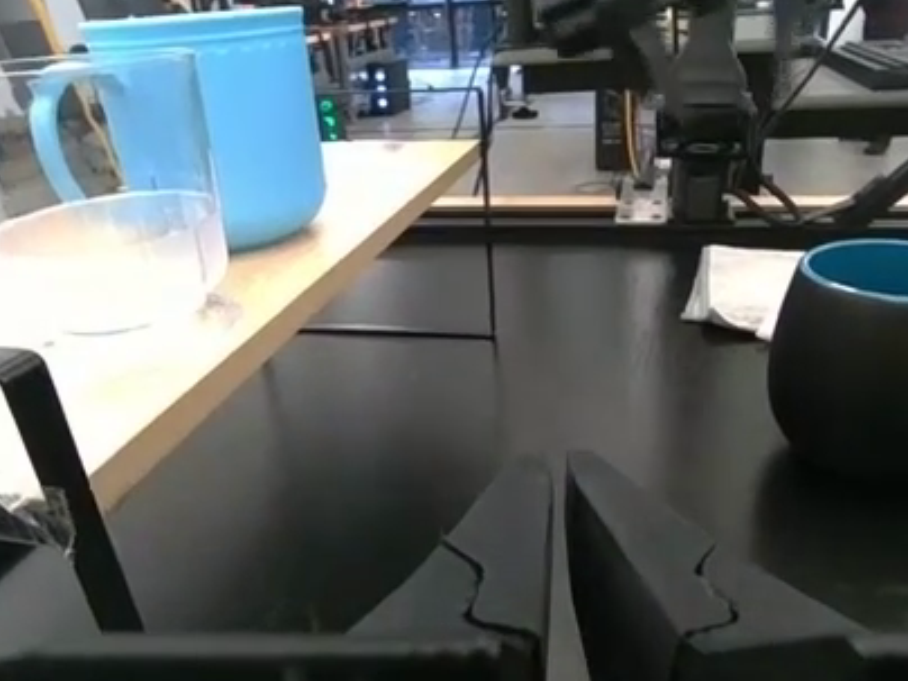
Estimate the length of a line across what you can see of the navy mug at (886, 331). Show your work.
True span ~ 12.5 cm
Edge pixels: (876, 477), (893, 241)
Span in pixels = sqrt((893 - 876)**2 + (477 - 241)**2) = 237 px
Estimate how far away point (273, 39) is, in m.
0.287
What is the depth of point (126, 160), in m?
0.200
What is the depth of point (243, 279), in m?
0.287
